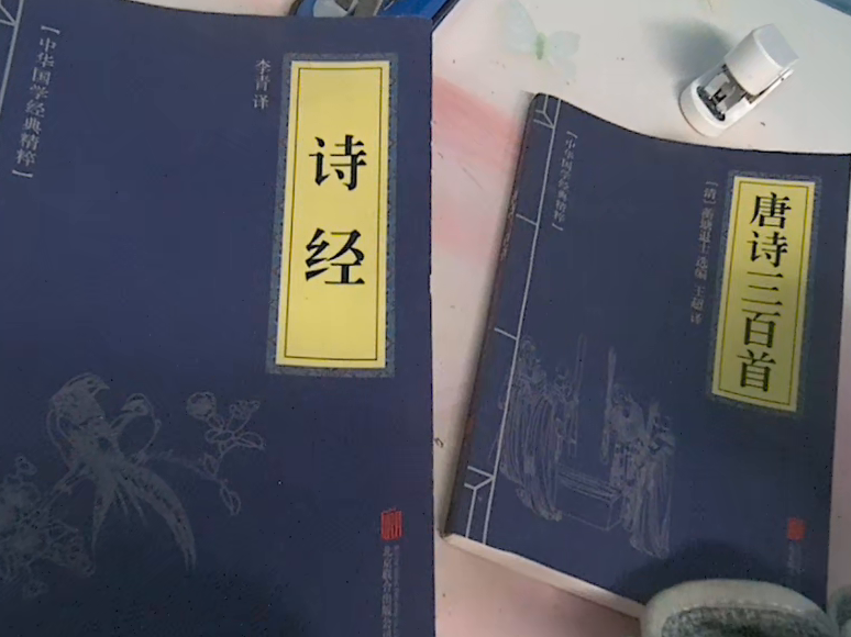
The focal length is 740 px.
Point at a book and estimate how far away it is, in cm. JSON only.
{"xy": [649, 448], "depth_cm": 25.5}
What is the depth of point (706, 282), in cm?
28.6
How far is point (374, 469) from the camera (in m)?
0.196
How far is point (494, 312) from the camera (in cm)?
25.8
